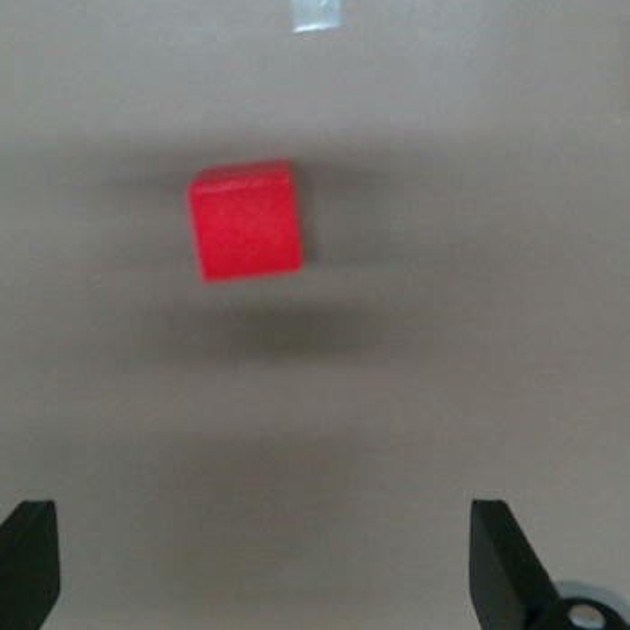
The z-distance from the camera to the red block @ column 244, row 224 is 33.1 centimetres.
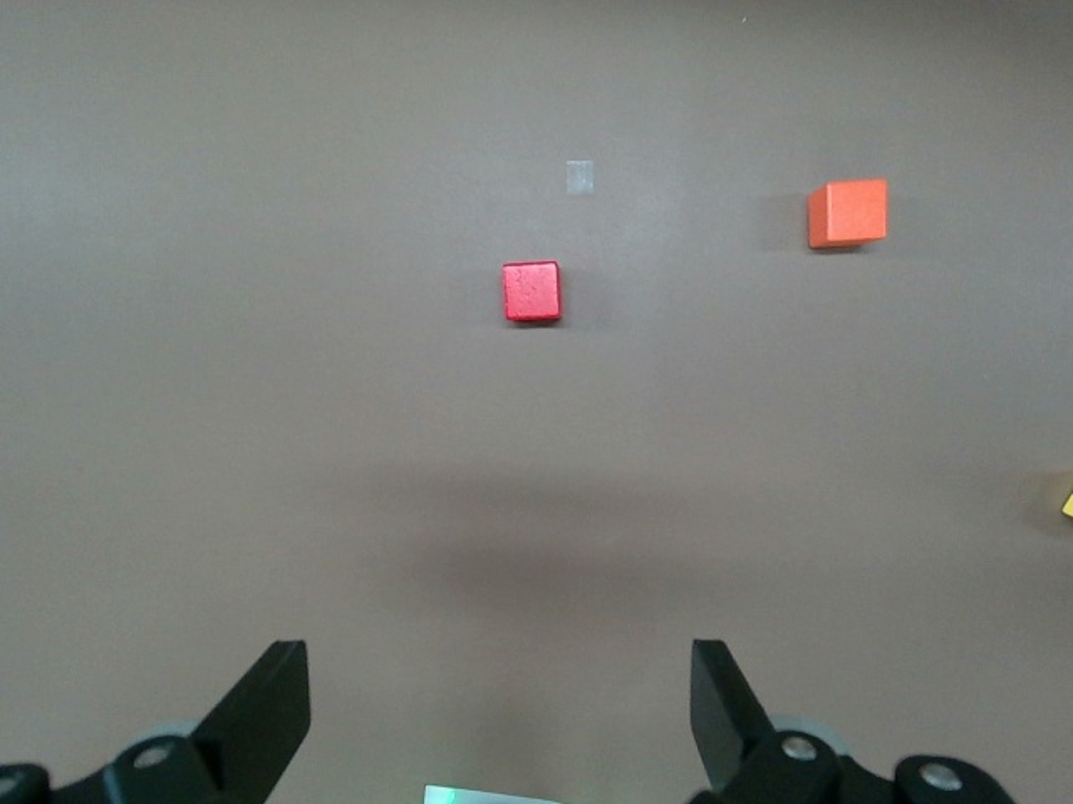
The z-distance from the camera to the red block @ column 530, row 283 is 56.9 centimetres.
